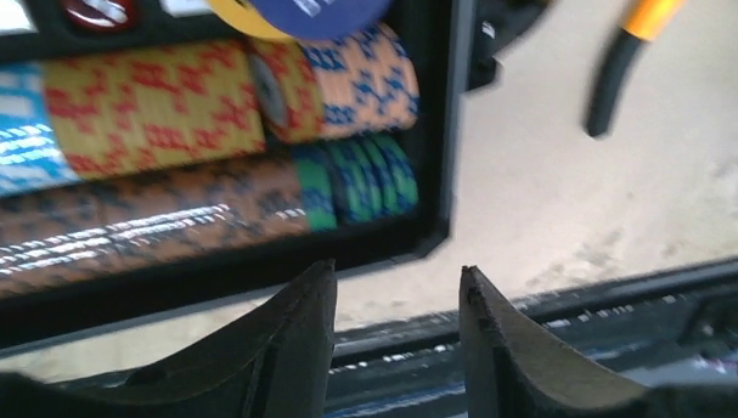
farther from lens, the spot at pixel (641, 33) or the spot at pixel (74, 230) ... the spot at pixel (641, 33)
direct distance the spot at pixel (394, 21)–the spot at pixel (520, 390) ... 14 cm
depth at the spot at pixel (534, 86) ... 25 cm
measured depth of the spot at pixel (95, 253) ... 20 cm
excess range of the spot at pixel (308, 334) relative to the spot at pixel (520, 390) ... 4 cm
